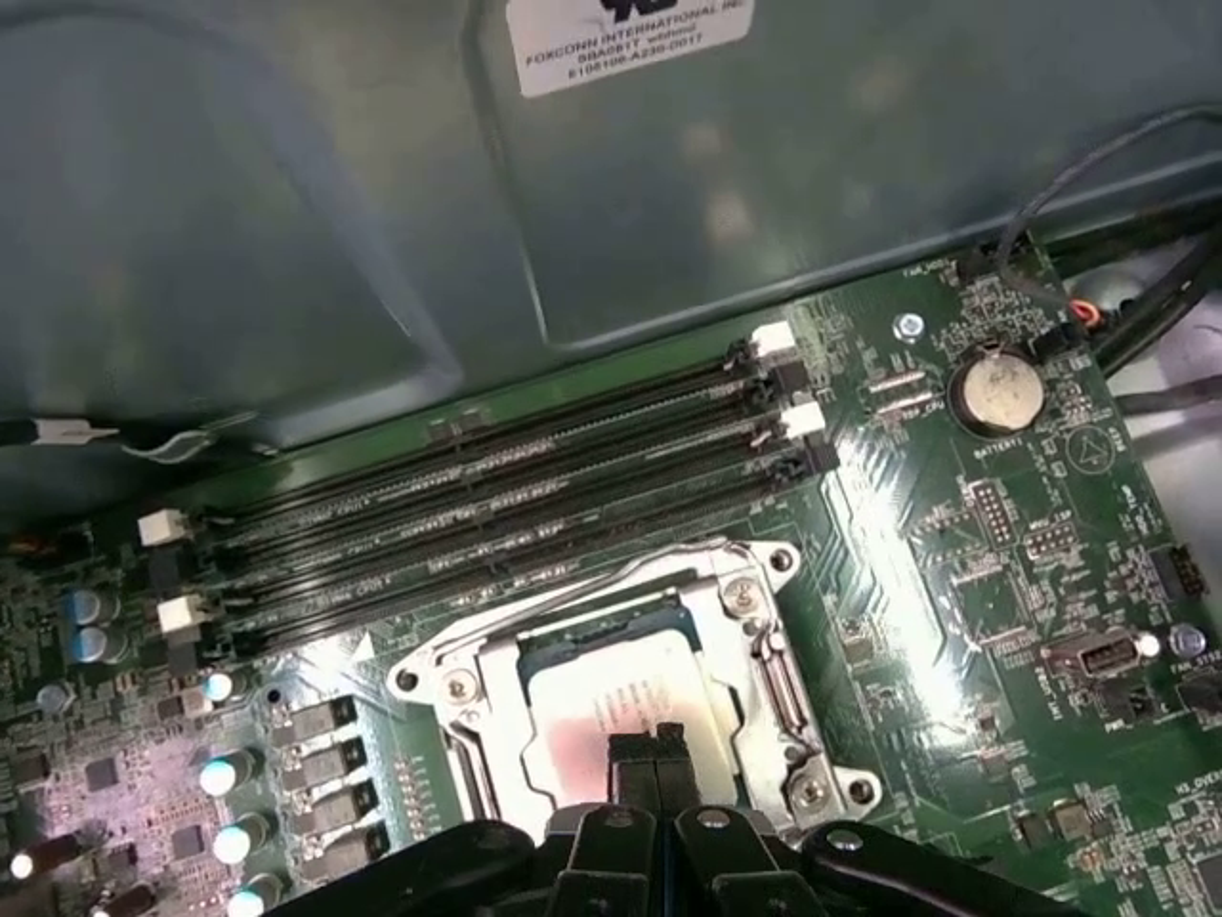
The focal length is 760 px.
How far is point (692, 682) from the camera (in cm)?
17.3
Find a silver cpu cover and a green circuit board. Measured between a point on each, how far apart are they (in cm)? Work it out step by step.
Silver cpu cover: at (673, 639), depth ~ 17.4 cm
Green circuit board: at (961, 549), depth ~ 18.6 cm
Offset in the image plane ~ 7.5 cm
Depth offset = 18.6 - 17.4 = 1.2 cm
Distance = sqrt(offset in the image plane**2 + depth offset**2) = sqrt(7.5**2 + 1.2**2) = 7.6 cm
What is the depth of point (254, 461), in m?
0.19
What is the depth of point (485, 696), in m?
0.18
